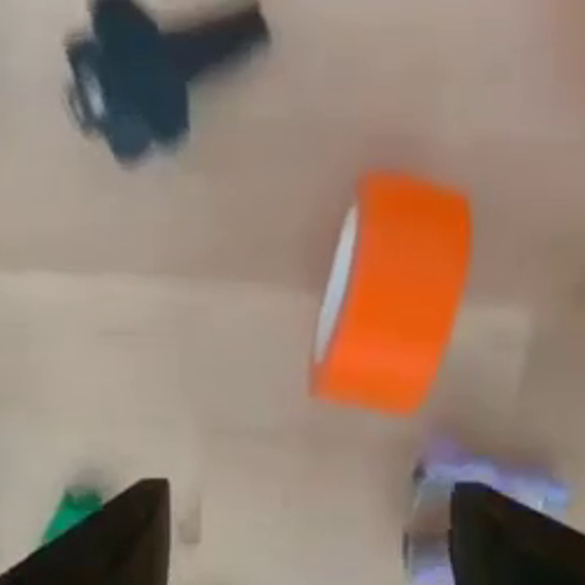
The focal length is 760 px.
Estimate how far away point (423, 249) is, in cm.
16.8
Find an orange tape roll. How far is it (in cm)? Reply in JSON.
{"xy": [393, 298], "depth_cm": 16.8}
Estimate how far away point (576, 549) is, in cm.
8.2
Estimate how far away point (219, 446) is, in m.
0.248
